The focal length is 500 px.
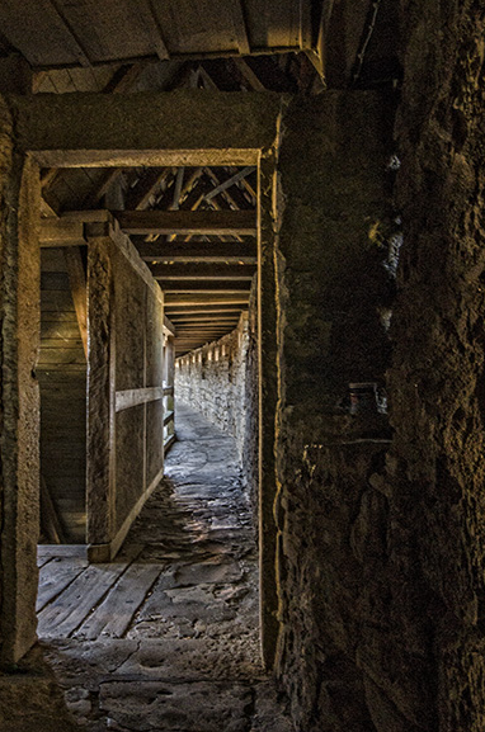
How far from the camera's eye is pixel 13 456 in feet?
7.62

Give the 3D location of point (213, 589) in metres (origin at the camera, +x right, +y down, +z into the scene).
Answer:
(-0.21, 1.59, 3.43)

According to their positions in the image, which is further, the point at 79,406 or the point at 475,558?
the point at 79,406

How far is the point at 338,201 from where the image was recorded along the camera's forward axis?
2168 millimetres

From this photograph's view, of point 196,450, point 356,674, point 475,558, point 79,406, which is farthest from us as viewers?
point 196,450

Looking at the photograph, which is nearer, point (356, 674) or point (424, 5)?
point (424, 5)

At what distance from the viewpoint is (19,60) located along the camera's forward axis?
255cm

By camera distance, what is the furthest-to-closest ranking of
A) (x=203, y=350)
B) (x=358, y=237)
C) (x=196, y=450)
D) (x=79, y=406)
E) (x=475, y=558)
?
(x=203, y=350) > (x=196, y=450) > (x=79, y=406) > (x=358, y=237) > (x=475, y=558)

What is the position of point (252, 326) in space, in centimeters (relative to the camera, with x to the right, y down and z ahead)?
(11, -49, 662)

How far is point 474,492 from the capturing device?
1.01 metres

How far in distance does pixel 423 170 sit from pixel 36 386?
2.05 meters

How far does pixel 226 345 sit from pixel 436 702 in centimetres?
1141

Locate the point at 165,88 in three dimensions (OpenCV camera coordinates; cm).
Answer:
(-69, -245, 455)

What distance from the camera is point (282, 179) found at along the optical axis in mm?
2229

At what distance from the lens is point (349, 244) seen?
2.15 meters

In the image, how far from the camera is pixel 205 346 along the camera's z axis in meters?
16.9

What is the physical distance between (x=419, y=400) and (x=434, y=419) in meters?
0.10

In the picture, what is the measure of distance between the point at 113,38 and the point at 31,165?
2.34 feet

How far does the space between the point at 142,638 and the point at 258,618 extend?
0.70 meters

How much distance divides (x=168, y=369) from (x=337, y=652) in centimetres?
1044

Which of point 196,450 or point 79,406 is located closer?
point 79,406

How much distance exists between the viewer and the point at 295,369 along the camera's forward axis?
214 centimetres

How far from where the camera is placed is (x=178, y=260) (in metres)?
5.51
